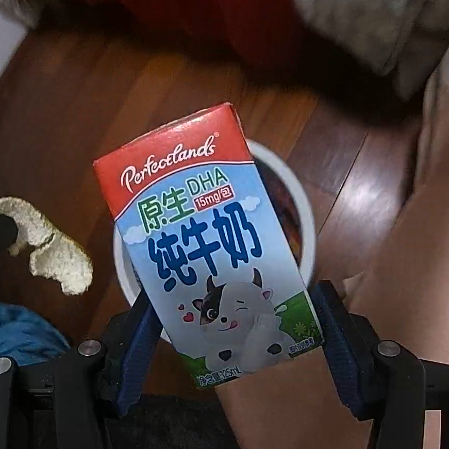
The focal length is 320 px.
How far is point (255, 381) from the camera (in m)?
0.230
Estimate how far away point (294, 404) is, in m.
0.197
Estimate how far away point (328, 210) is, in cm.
57.5
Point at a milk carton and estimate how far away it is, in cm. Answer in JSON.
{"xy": [210, 255], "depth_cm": 9.4}
